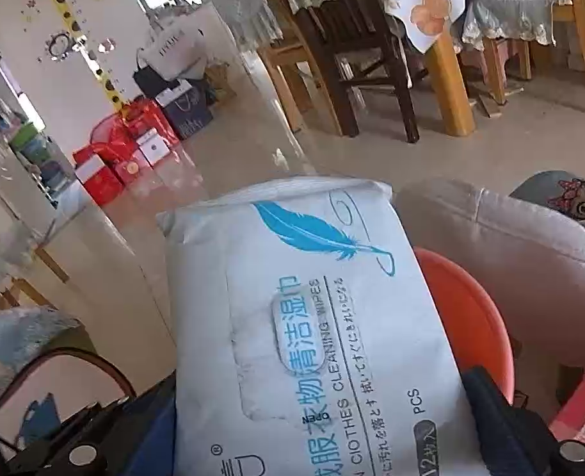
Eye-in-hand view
Compute the depth of the point at column 256, row 311 in camera coordinates. In inches, please. Digits only.
Answer: 4.2
Report the depth value at the point at column 344, row 403. In inches, please. Digits only.
Answer: 3.6
Determine whether the point at column 13, row 324 or the point at column 350, row 55 is closer to the camera.
Answer: point at column 13, row 324
How far does the point at column 287, row 254 lie from the point of view of this shot in inches? Digits only.
Answer: 4.7
